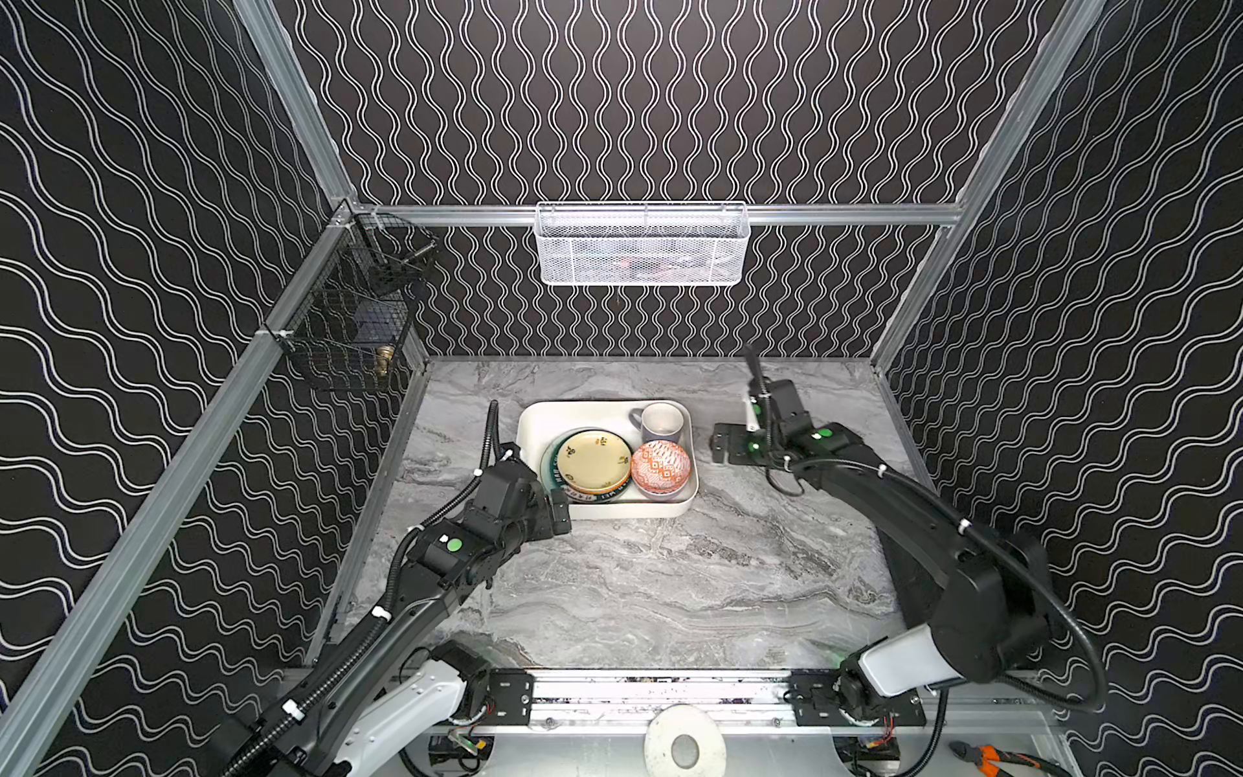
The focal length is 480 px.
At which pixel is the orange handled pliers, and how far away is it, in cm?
(988, 758), 70.1 cm
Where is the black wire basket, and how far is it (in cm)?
(347, 329), 95.6 cm
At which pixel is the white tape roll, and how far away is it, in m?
(666, 723), 0.734 m
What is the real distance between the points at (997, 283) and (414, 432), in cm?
120.0
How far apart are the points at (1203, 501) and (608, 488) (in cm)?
79.4
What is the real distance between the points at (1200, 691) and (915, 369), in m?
0.71
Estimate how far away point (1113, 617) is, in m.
0.65
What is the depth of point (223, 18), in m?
0.67
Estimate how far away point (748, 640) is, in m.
0.82
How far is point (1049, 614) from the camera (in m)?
0.45
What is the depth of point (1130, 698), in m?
0.63
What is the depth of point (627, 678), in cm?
78.8
